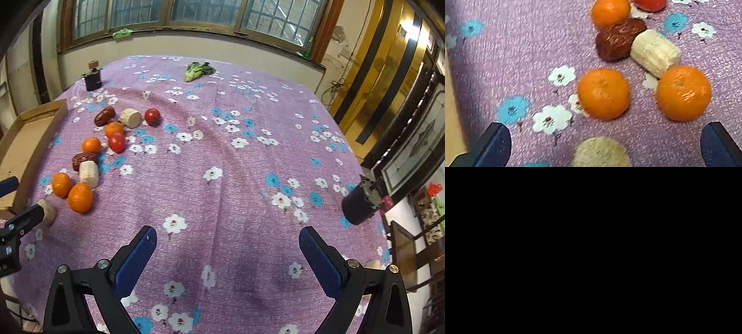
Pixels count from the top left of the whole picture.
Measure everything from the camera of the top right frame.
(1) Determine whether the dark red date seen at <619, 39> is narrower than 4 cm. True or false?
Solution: True.
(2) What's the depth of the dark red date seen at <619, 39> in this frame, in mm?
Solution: 195 mm.
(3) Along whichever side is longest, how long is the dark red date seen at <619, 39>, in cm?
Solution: 3.8 cm.
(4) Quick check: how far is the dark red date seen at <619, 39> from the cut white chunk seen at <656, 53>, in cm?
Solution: 2.8 cm.
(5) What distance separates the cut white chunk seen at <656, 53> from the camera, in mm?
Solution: 188 mm.
